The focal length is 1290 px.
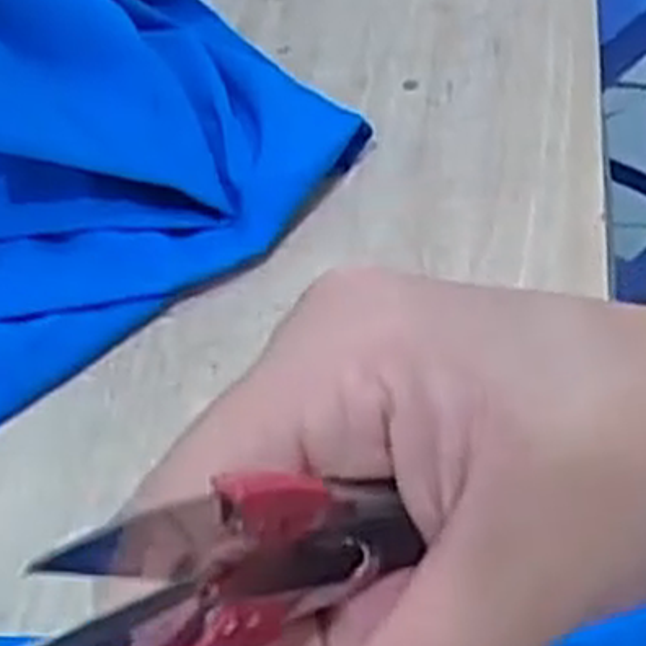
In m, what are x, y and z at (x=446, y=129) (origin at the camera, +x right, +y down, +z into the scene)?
(0.057, -0.089, 0.589)

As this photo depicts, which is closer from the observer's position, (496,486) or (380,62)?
(496,486)

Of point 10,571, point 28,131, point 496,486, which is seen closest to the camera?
point 496,486

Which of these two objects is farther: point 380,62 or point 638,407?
point 380,62

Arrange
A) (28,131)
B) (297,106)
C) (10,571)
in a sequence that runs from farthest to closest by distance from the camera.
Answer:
(297,106), (28,131), (10,571)

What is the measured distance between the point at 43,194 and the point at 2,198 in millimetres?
15

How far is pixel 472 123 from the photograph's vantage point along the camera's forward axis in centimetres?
58.9

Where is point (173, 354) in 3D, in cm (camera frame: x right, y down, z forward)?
(-5.7, 1.2, 51.2)

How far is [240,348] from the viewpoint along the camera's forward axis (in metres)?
0.52

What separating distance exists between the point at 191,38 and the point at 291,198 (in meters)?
0.11

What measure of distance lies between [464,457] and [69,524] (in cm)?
30.6

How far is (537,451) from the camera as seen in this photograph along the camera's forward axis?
18.7 centimetres

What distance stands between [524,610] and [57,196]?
37.3cm

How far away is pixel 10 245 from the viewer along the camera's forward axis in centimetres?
51.4

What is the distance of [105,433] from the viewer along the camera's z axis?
49.6cm

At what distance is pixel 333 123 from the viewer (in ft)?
1.87

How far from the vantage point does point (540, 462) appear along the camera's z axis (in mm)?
187

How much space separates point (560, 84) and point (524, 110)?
0.02 metres

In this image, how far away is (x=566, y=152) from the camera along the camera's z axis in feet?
1.89

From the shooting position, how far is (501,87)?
1.977 ft

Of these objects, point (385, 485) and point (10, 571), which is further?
point (10, 571)

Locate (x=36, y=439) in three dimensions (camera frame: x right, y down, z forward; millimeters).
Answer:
(-104, 42, 492)

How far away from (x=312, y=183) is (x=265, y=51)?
0.342 ft
